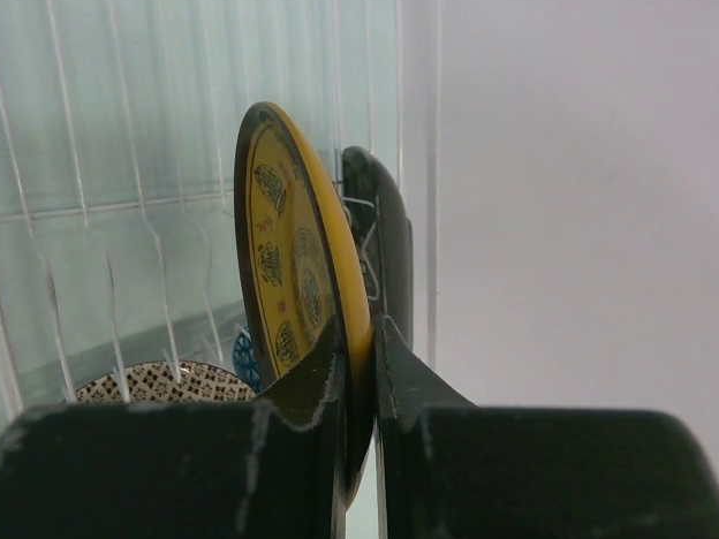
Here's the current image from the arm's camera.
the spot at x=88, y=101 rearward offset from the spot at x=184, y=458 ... 23 centimetres
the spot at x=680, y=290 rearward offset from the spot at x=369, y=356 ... 28 centimetres
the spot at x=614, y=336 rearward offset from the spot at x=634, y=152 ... 6 centimetres
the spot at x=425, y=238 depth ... 53 centimetres
